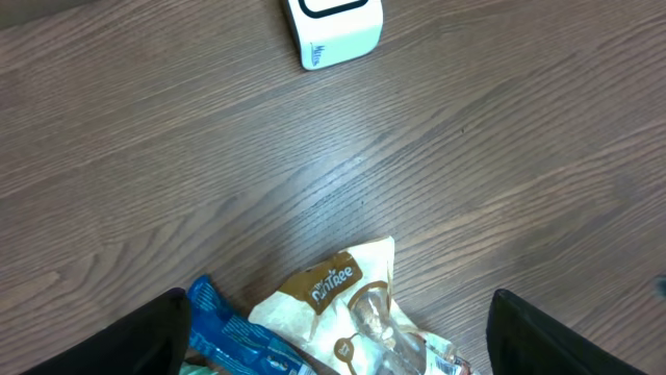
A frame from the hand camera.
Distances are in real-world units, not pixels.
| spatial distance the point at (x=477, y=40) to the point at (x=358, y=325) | 36 centimetres. |
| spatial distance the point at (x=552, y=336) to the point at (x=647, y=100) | 52 centimetres. |
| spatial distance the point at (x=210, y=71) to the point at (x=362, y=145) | 19 centimetres. |
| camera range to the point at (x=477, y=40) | 41 centimetres. |
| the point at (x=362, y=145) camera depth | 38 centimetres. |
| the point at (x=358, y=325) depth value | 32 centimetres. |
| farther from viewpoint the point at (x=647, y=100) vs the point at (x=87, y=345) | The point at (x=647, y=100). |
